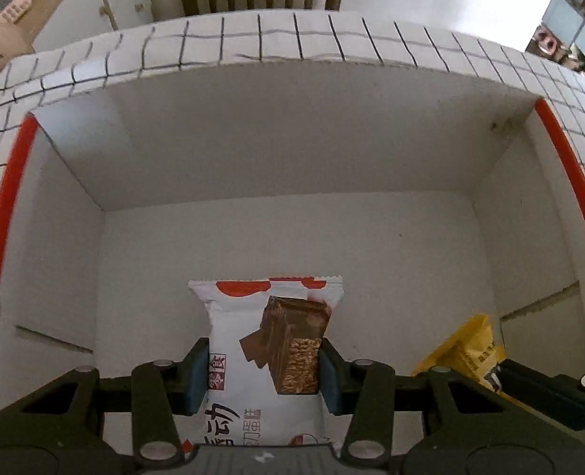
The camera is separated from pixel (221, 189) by 21 centimeters.
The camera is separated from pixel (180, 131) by 16 centimeters.
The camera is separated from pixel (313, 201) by 23 centimeters.
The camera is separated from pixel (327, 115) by 17 centimeters.
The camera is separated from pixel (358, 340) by 19 centimeters.
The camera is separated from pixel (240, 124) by 17 centimeters.
